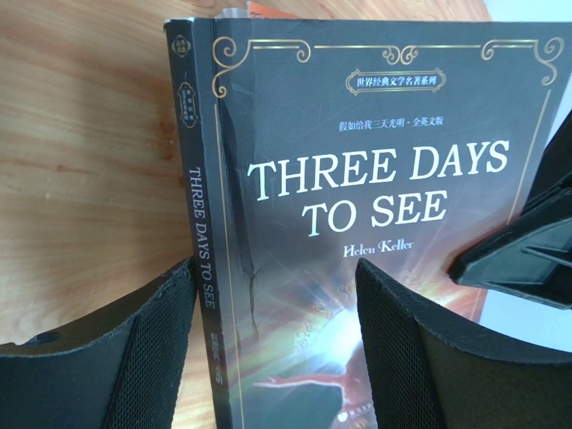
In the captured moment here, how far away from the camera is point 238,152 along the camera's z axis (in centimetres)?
12.1

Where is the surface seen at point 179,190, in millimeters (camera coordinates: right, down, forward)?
(-71, -16, 258)

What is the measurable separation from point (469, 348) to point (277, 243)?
3.18 inches

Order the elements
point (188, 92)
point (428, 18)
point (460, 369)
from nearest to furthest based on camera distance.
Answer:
point (460, 369) < point (188, 92) < point (428, 18)

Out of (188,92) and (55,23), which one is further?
(55,23)

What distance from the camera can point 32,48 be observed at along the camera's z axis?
0.19 meters

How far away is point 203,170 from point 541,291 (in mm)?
190

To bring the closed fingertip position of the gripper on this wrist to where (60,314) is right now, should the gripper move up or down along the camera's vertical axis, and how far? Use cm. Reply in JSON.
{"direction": "down", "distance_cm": 3.4}

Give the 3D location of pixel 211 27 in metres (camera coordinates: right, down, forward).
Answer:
(-0.020, -0.051, 0.104)

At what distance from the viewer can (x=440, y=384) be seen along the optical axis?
7.3 cm

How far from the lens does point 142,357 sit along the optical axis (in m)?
0.09

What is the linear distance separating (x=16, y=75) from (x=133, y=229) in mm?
99

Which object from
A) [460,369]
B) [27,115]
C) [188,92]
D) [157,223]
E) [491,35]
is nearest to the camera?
[460,369]

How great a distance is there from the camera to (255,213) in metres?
0.13

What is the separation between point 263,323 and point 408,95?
0.328ft

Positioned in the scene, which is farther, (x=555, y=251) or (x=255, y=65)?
(x=555, y=251)

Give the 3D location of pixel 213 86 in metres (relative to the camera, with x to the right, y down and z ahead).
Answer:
(-0.021, -0.037, 0.110)

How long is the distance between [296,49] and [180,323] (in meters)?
0.09

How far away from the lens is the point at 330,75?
12.3 cm

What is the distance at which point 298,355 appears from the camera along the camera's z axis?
0.17m

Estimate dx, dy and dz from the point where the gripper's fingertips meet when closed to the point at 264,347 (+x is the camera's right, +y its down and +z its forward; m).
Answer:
(-0.005, 0.034, 0.007)

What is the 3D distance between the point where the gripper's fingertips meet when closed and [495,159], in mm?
103

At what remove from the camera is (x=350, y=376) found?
0.624 ft

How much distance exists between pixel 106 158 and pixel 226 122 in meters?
0.13

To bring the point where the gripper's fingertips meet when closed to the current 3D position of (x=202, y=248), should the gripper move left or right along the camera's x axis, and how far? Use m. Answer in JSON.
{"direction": "left", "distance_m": 0.024}

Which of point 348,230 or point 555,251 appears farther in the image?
point 555,251

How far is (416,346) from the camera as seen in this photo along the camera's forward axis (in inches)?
3.35
